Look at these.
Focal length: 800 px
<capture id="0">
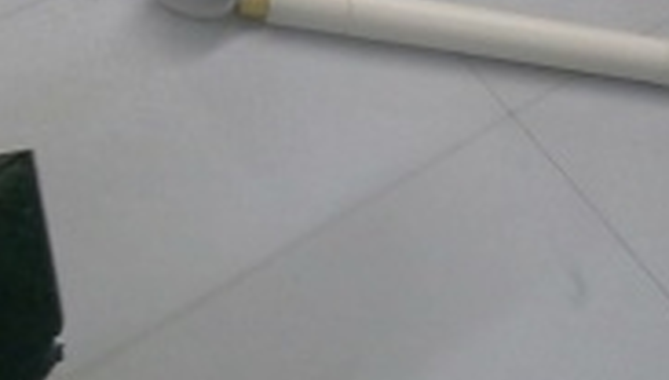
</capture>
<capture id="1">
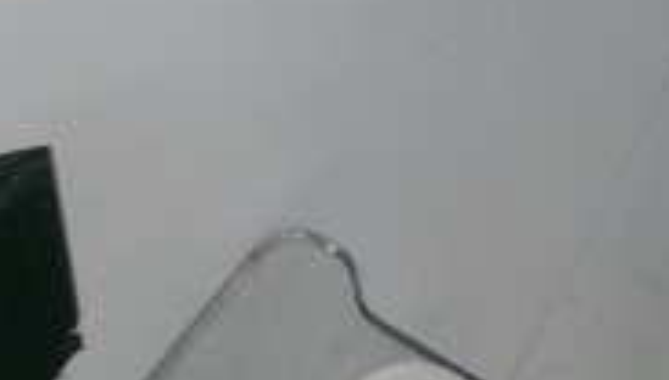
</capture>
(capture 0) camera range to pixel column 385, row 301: 186 mm
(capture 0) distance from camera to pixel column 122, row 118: 199 mm
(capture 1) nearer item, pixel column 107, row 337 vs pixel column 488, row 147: pixel column 107, row 337
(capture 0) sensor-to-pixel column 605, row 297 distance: 196 mm
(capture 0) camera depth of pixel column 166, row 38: 213 mm
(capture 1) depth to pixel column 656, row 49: 320 mm
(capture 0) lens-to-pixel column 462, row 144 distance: 211 mm
